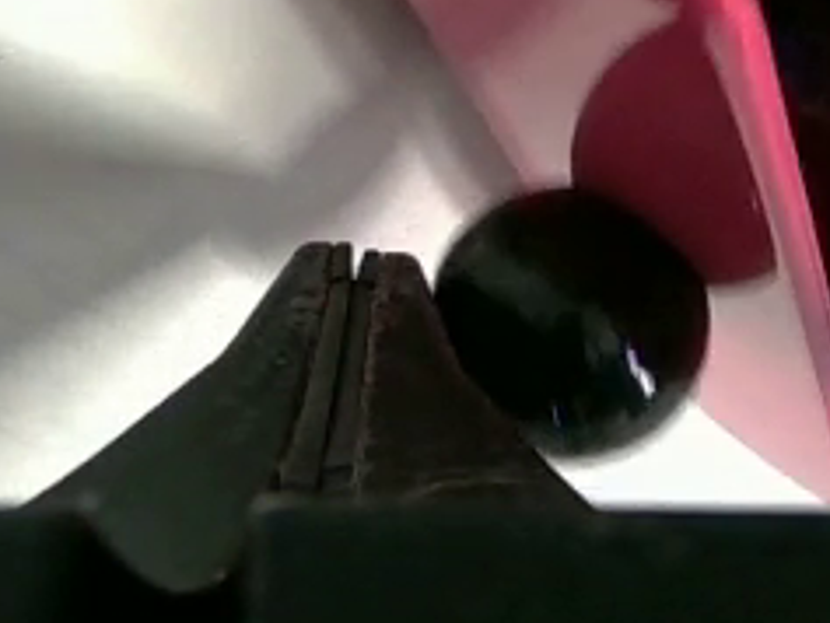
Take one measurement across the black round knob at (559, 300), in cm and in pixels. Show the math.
Physical span: about 2.6 cm
Edge pixels: (480, 221), (673, 414)
Apparent span = sqrt((673 - 480)^2 + (414 - 221)^2) = 273 px
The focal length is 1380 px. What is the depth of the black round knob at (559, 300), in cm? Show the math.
Depth = focal length * physical span / apparent span = 1380 * 2.6 / 273 = 13.1 cm
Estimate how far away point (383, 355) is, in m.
0.11
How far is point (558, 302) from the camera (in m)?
0.12
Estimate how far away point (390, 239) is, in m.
0.19
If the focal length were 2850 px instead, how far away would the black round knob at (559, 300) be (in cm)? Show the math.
Depth = focal length * physical span / apparent span = 2850 * 2.6 / 273 = 27.1 cm
